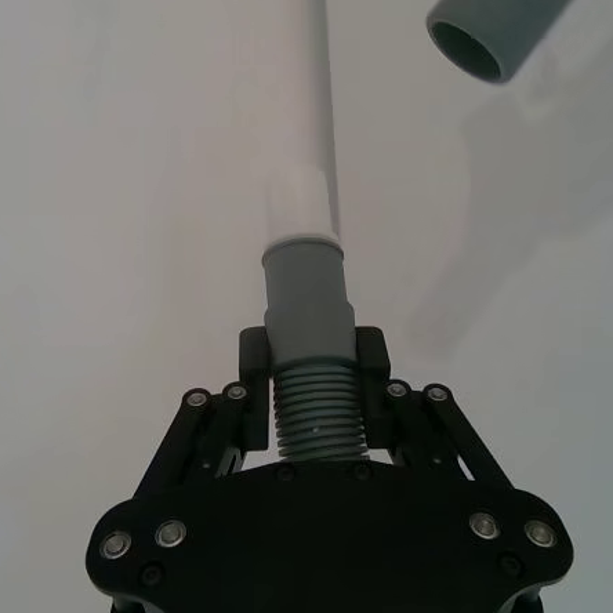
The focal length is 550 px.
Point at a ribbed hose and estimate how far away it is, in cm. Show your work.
Position in the image: (316, 395)
Opposite edges: (277, 416), (359, 409)
Size in the image = √((359 − 277)² + (416 − 409)²) = 82 px
Real size ≈ 2.3 cm
Depth = focal length × real size ÷ size in the image = 550 × 2.3 ÷ 82 = 15.4 cm
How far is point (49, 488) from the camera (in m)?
0.311
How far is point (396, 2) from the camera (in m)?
0.338
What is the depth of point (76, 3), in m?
0.320
